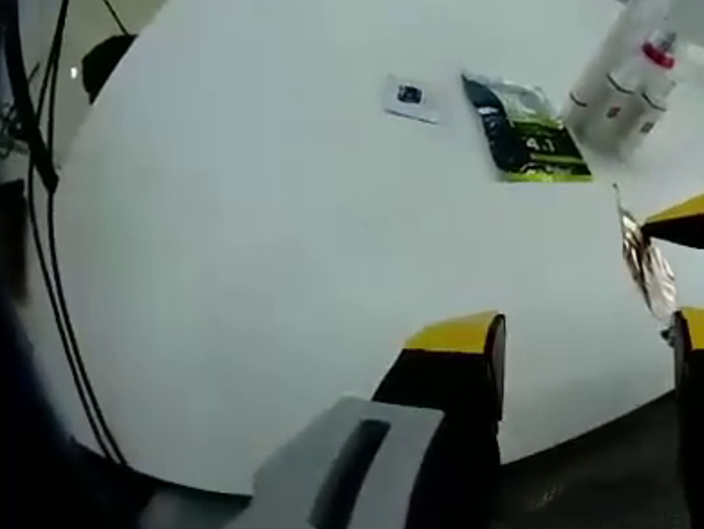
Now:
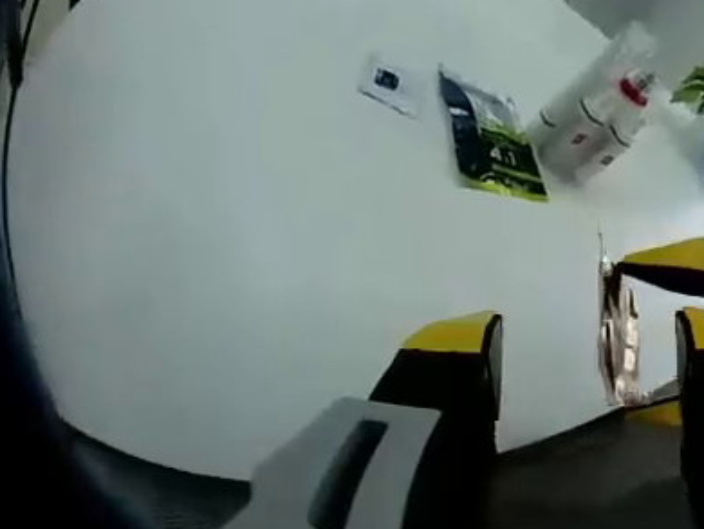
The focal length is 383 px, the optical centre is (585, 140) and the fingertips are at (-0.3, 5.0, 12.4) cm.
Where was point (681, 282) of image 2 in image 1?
out of view
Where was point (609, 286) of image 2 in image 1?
[640, 252]
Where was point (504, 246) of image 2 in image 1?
[552, 233]
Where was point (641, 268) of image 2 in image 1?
[665, 225]
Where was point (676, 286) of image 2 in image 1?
[700, 241]
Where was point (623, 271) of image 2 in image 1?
[650, 234]
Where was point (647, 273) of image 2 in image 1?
[671, 231]
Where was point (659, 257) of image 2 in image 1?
[676, 213]
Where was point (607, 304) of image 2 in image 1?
[642, 269]
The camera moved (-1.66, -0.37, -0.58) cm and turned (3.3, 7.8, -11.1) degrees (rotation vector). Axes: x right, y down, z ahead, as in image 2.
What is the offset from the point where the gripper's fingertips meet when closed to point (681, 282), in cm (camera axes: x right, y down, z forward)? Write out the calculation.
Match in image 1: out of view, so can't triangulate
Estimated depth ≈ 15.9 cm
Right of the camera ≈ 4.3 cm
Down from the camera ≈ 6.3 cm
From the fingertips = (right, down, depth) − fingertips = (4.3, 6.3, 15.9) − (-0.3, 5.0, 12.4) = (4.6, 1.3, 3.5) cm
Between the fingers? no
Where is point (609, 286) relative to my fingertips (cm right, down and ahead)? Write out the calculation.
Match in image 1: (640, 252)
Lens distortion: small
Corrected for the turn = (640, 252) rotated by (-3.3, -7.8, 11.1) degrees = (563, 279)
Shift in x = 563 − 609 = -46 px
Pixels from centre = 563 − 585 = -22 px
Depth = (focal length × move right − pixels from centre × move ahead) / shift = (383 × (-1.66) − (-22) × (-0.58)) / (-46) = (-635.78 − 12.76) / (-46) = -648.54 / (-46) = 14.1 cm
Right of the camera ≈ 0.9 cm
Down from the camera ≈ 5.6 cm
From the fingertips = (right, down, depth) − fingertips = (0.9, 5.6, 14.1) − (-0.3, 5.0, 12.4) = (1.2, 0.6, 1.7) cm
Between the fingers? no
